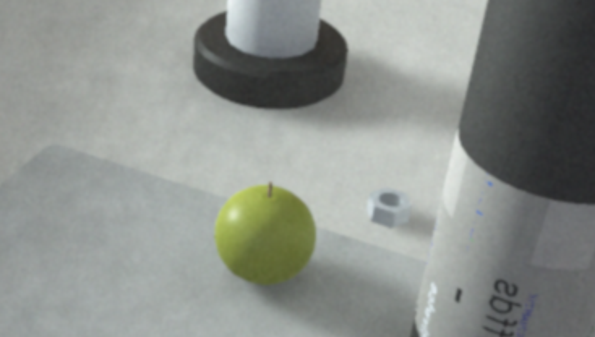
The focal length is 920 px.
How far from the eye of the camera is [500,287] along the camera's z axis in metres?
0.432

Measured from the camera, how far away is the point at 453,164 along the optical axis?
44.0cm

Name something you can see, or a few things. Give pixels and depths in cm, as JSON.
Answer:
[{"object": "nut", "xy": [389, 208], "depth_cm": 62.7}, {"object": "bottle", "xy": [565, 128], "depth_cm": 38.1}]

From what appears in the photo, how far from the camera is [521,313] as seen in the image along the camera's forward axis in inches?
17.13

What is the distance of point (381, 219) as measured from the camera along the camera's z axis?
0.630 m
